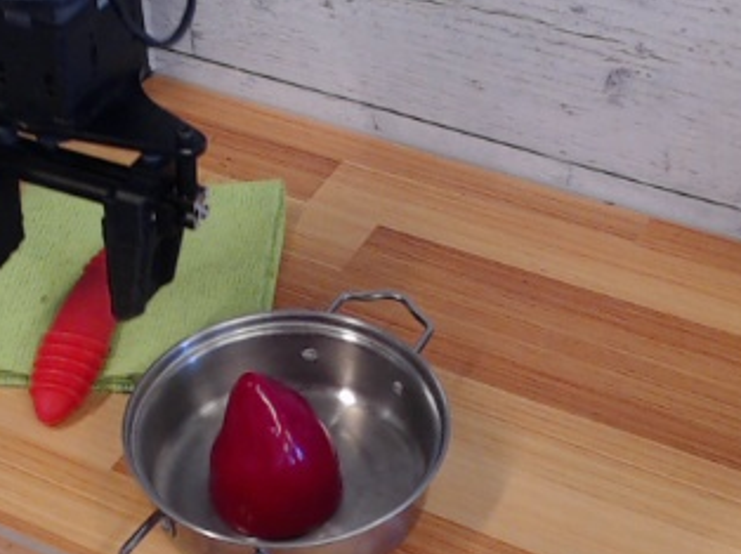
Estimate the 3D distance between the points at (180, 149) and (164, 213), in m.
0.026
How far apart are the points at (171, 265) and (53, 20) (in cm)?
9.5
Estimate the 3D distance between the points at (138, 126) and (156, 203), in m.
0.023
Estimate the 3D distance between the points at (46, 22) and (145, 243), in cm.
7.1
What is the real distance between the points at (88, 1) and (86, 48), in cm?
1.4
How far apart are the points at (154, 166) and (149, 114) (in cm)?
1.6
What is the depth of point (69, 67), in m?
0.411
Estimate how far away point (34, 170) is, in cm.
44.6
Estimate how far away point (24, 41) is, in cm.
40.8
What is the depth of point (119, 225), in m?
0.432
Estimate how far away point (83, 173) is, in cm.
43.8
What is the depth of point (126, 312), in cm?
45.6
